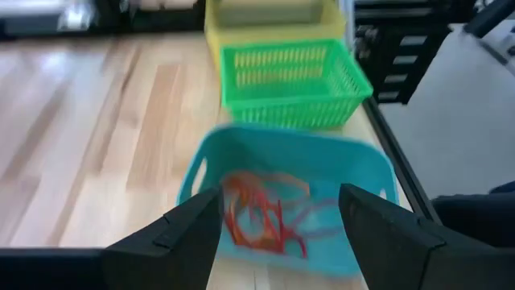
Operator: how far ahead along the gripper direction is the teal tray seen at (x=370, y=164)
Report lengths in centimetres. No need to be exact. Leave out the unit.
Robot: 10
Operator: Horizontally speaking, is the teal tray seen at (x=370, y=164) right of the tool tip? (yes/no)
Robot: Yes
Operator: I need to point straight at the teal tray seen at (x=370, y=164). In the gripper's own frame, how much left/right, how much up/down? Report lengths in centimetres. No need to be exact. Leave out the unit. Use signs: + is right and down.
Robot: 8, 3
